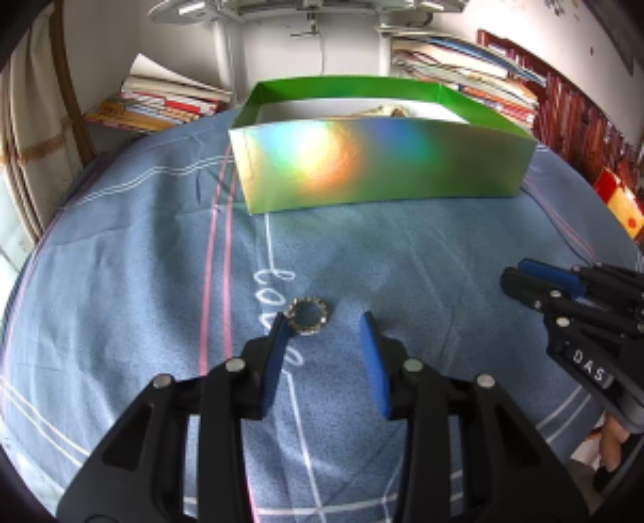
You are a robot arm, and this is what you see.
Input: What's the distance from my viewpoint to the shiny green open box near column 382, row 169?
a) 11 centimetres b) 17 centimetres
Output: b
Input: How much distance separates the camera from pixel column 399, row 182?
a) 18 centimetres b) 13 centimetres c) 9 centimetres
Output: a
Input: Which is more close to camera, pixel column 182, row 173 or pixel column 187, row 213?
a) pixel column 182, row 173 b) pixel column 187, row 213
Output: b
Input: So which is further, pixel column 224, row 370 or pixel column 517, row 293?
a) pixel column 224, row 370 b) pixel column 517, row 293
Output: b
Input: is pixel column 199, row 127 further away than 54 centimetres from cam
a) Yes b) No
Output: b
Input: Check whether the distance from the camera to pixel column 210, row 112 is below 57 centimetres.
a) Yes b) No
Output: a
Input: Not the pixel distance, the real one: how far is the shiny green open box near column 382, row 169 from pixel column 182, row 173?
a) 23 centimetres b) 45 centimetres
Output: a
